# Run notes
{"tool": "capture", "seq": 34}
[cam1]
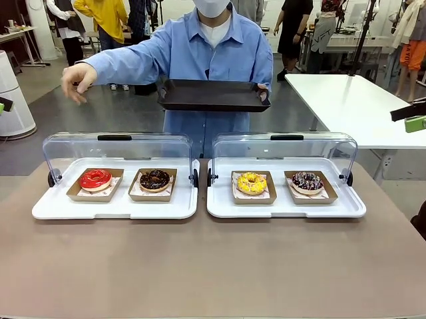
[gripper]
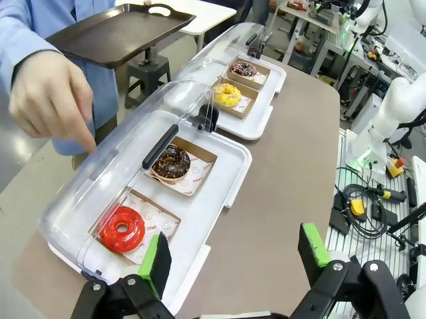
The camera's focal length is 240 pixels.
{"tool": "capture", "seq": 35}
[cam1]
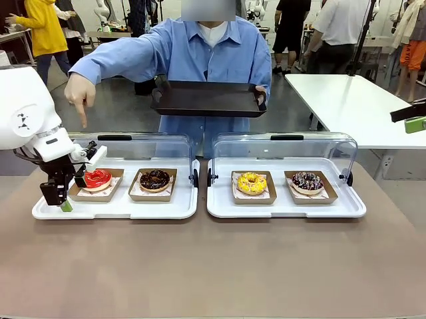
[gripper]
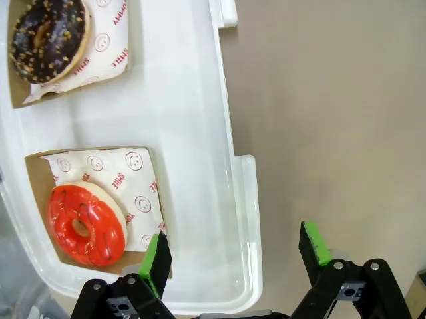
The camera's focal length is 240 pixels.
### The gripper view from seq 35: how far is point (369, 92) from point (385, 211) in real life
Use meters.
0.130 metres

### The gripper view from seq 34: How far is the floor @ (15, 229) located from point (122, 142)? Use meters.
1.408 metres

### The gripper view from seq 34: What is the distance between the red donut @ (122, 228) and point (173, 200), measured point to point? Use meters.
0.130 metres

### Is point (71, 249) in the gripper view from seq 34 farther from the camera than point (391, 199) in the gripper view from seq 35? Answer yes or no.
yes

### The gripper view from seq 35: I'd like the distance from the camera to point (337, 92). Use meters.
0.184 metres

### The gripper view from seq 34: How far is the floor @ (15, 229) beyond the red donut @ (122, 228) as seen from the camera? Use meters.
0.679 metres

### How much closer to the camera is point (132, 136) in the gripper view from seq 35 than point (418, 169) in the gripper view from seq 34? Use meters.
0.670 metres

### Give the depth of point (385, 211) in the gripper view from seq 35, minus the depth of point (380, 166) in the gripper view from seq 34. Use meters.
-0.647 metres

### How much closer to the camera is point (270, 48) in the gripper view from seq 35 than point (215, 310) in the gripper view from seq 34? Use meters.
0.224 metres

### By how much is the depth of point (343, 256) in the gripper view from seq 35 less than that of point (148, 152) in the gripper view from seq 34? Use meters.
0.252 metres

